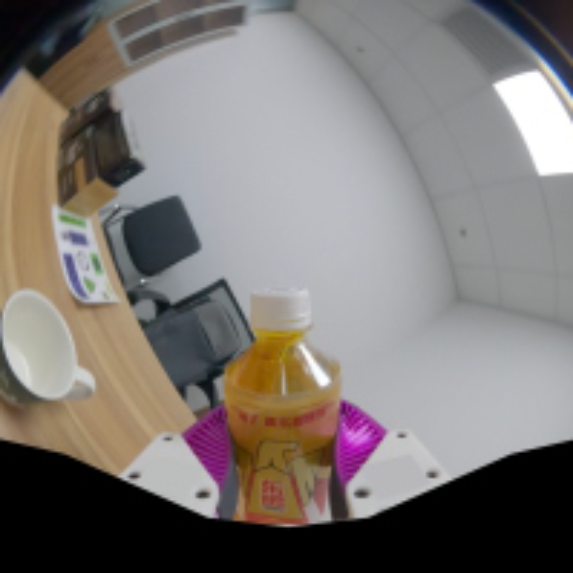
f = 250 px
Prompt: I'd like the distance from the camera to the point at (119, 326). Report lengths in m.
Response: 0.39 m

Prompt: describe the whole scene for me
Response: A gripper with purple ribbed fingers is holding a clear plastic bottle of yellow-orange drink with a white cap. To the left is a wood-look table with a white-lined mug, a printed sheet and some boxes, with dark office chairs beside it. The room has plain pale walls and a tiled ceiling with a bright light panel.

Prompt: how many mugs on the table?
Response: Just one

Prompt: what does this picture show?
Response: A fisheye view of a gripper holding a bottled drink in an office-like room, next to a wooden table with a mug on it.

Prompt: So how far away from us is the green-and-white booklet at (82, 254) in this picture in m?
Response: 0.33 m

